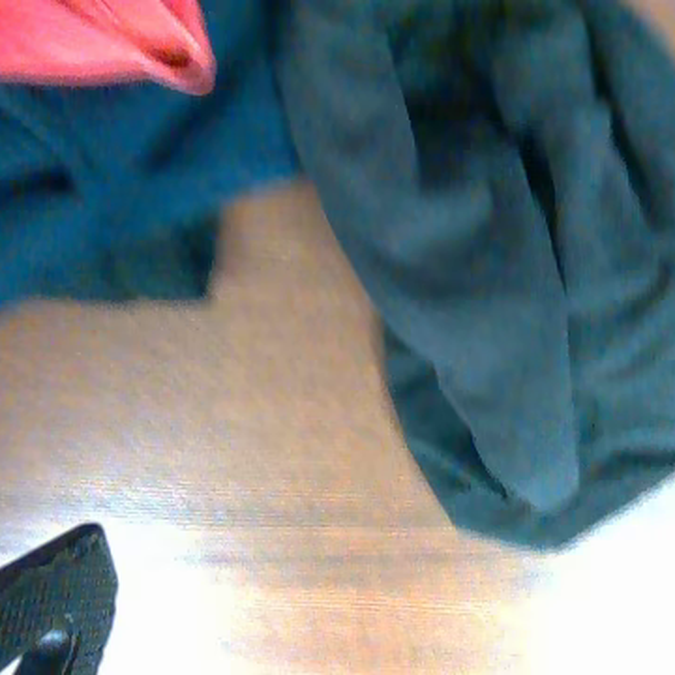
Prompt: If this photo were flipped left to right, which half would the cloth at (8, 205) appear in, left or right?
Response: Right.

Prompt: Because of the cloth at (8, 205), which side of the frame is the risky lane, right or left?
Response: Left.

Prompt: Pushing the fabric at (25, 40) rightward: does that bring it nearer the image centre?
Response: Yes.

